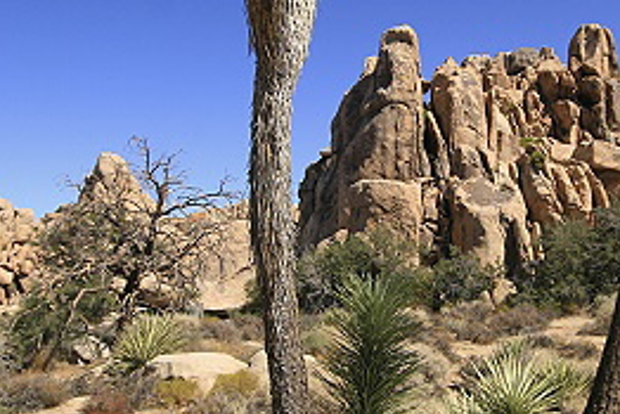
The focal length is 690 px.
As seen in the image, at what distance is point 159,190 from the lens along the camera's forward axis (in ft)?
58.7

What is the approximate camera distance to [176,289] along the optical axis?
62.5ft

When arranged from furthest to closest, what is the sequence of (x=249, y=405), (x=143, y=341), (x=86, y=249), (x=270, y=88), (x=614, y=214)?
(x=614, y=214) → (x=86, y=249) → (x=143, y=341) → (x=249, y=405) → (x=270, y=88)

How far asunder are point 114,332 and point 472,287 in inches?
561

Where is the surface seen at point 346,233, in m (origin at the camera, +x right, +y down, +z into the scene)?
(1.91, 1.23, 33.12)

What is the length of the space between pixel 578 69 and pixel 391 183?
20.9 m

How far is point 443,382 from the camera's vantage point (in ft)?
41.6

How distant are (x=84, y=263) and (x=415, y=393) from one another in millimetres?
14029

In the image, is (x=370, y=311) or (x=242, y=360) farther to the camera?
(x=242, y=360)

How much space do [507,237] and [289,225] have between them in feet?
91.6

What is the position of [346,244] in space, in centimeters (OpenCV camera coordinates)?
(169, 159, 2936)

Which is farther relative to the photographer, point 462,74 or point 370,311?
point 462,74

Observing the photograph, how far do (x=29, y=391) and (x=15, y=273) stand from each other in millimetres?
26123

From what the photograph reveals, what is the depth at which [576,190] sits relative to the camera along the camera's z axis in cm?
3515

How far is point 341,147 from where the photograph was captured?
4078 centimetres

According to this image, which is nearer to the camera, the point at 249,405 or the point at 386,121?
the point at 249,405

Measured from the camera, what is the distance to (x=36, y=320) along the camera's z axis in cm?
1825

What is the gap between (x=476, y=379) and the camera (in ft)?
14.5

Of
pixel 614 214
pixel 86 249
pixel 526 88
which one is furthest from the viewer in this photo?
pixel 526 88

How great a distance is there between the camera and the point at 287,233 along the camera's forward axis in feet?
15.9

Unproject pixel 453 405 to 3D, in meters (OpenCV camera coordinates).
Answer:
(1.01, 1.38, 4.74)

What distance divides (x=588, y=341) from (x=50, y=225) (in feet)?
51.0

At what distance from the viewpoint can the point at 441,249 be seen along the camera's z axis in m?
32.5
